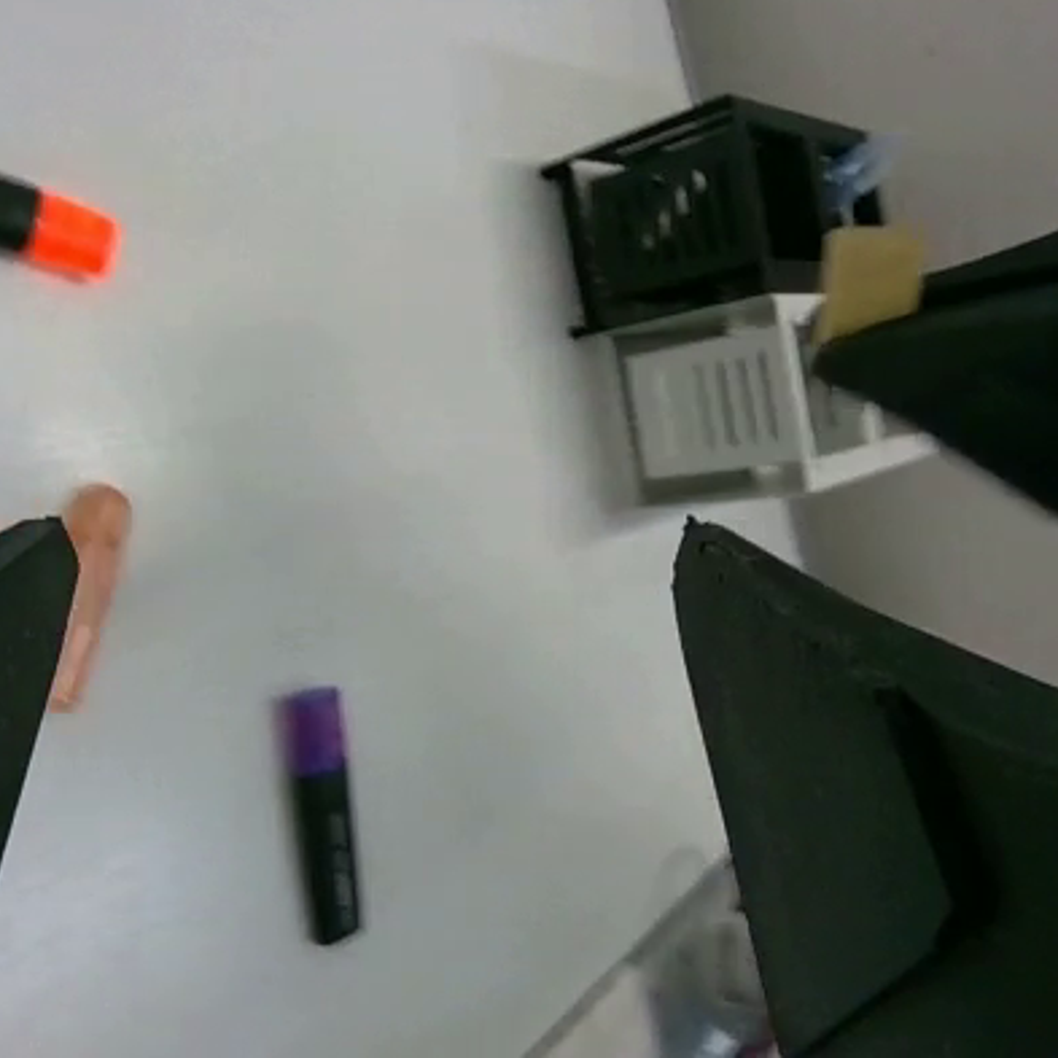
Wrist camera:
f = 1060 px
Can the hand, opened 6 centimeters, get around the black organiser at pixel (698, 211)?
Nope
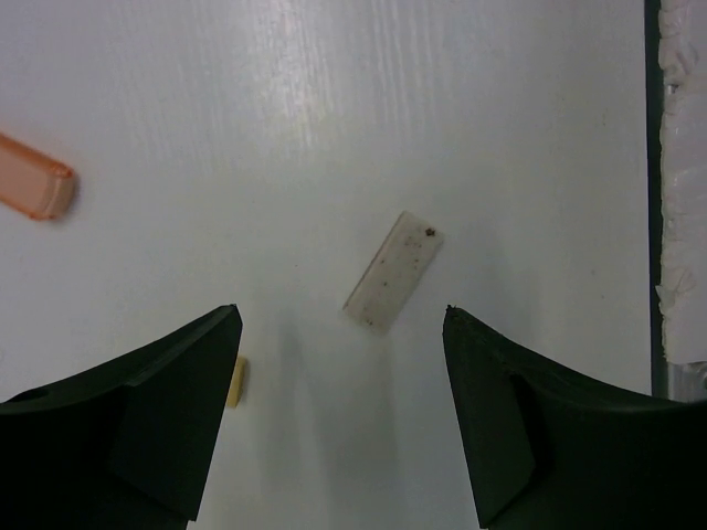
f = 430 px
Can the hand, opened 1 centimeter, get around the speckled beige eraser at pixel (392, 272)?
Nope
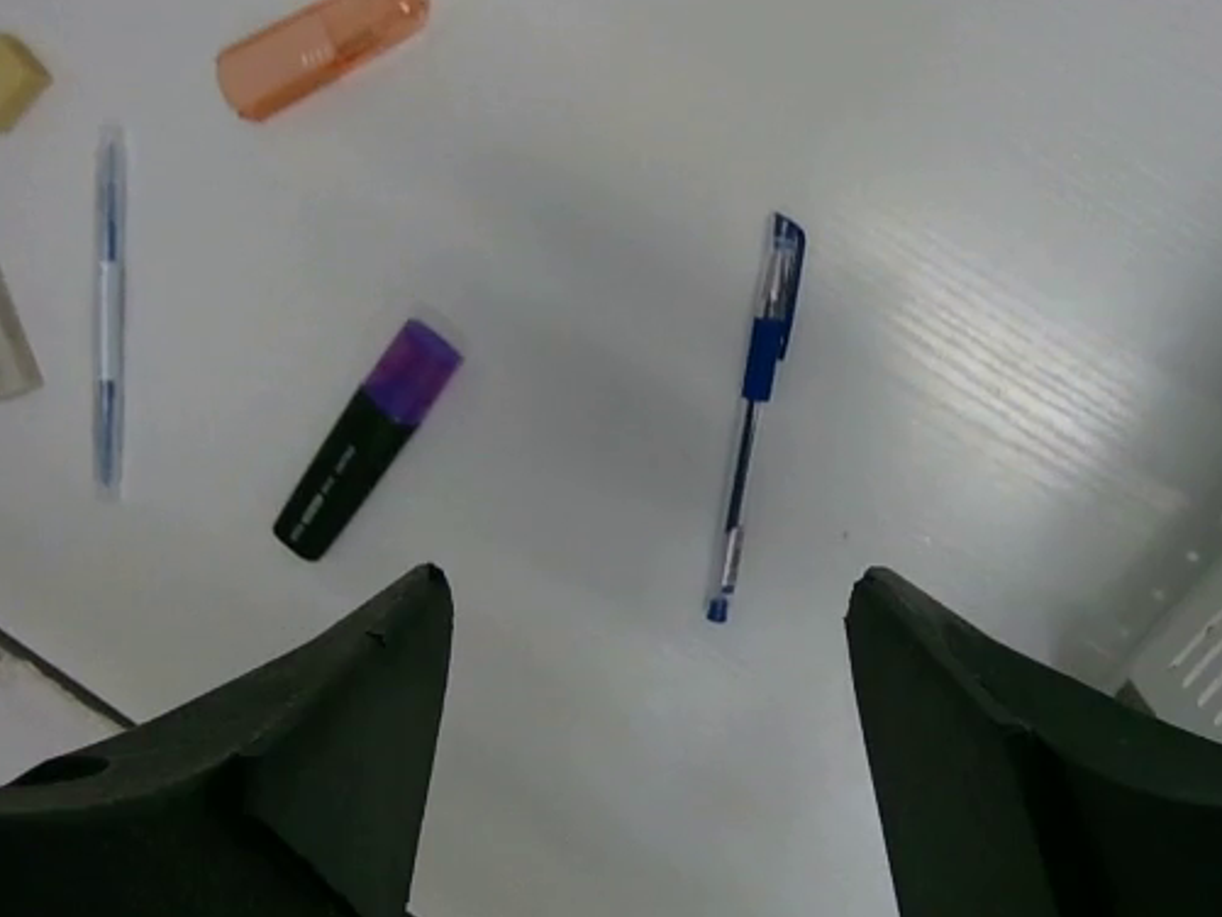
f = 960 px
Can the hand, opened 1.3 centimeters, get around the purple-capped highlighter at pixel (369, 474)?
Nope
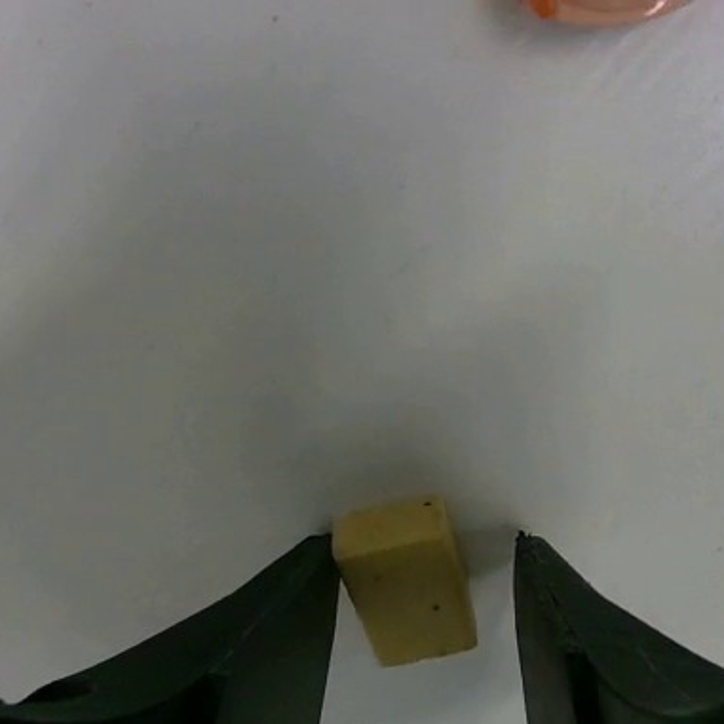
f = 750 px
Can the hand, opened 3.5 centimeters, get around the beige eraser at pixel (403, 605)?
Yep
